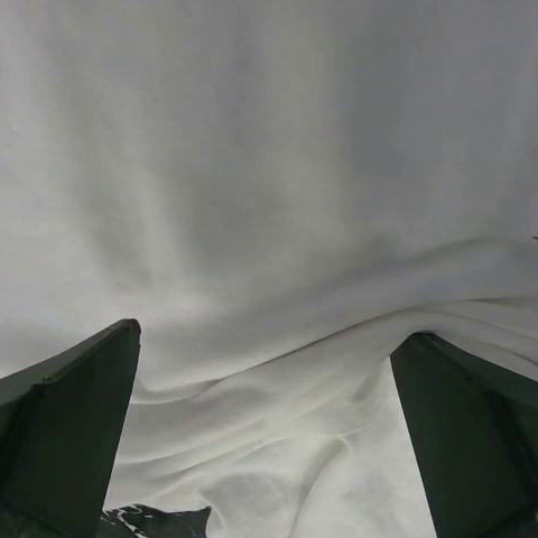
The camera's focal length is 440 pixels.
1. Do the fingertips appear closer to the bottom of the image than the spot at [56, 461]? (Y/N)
N.
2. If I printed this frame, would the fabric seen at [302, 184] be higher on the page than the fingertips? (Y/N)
Y.
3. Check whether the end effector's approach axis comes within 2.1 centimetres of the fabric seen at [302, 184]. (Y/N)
N.
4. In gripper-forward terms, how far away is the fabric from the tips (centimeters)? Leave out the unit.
1.9
